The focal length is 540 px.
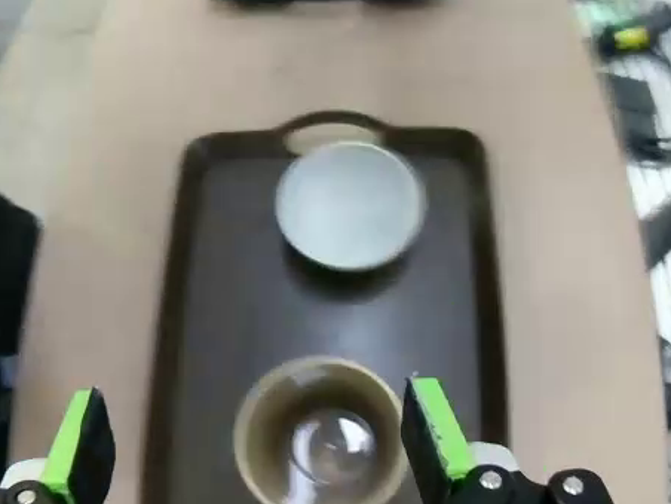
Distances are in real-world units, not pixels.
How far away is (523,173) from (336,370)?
1.031 ft

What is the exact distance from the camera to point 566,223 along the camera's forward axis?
48.1 centimetres

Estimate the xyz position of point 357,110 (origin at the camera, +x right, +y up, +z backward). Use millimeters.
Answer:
(23, 143, -534)

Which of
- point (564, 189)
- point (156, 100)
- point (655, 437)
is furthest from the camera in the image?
point (156, 100)

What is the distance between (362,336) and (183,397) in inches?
6.32

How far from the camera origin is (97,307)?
468 millimetres

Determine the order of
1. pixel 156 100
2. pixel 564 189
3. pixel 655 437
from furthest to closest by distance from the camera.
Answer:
pixel 156 100 → pixel 564 189 → pixel 655 437

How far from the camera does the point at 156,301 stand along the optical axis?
1.439 feet

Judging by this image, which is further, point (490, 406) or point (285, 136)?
point (285, 136)

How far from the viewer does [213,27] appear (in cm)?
58.9

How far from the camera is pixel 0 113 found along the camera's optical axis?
1699mm

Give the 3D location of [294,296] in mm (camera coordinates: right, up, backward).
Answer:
(-35, -38, -461)

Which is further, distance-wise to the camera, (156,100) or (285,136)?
(156,100)

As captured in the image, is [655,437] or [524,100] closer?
[655,437]

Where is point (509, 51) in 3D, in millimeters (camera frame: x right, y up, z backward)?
(199, 223, -558)

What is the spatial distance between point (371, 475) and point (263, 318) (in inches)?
6.26

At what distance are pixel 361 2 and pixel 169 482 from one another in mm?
550

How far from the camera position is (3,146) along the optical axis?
1.638 m

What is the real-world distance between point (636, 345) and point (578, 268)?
91mm

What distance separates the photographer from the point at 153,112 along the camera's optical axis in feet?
1.797

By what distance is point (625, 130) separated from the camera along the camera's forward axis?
666 millimetres

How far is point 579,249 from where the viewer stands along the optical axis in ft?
1.549

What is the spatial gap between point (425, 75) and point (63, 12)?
178.4 cm
